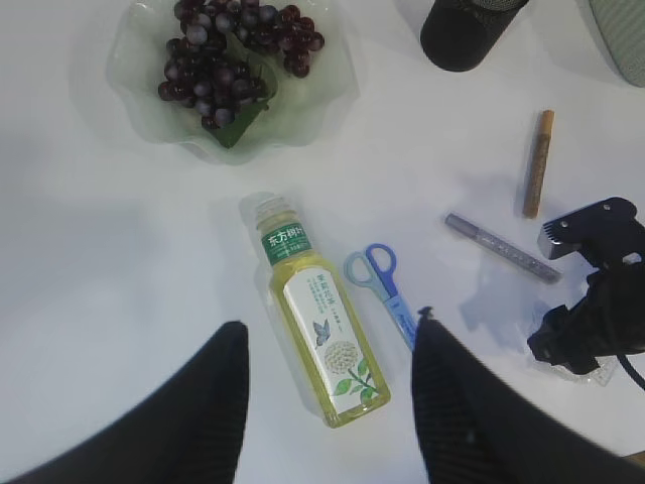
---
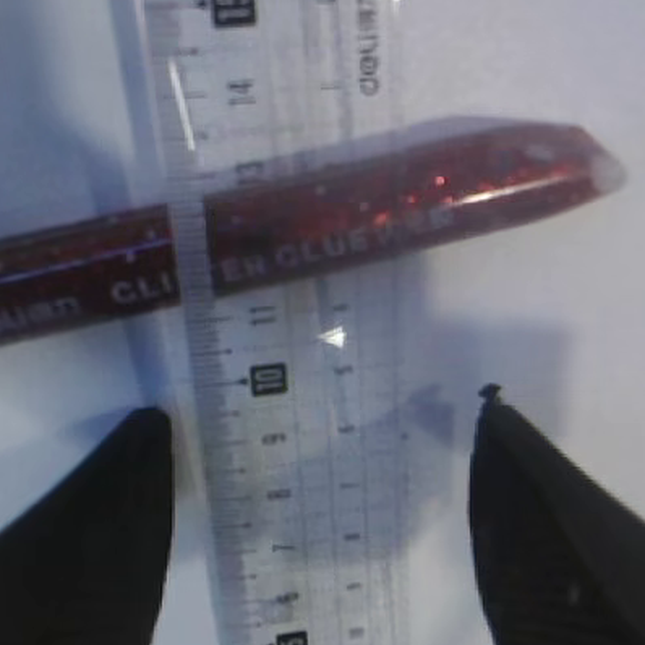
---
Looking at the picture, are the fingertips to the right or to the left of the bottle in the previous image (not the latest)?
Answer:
Right
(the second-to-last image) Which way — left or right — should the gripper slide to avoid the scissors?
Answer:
Left
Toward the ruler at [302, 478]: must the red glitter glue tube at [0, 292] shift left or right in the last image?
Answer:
Right
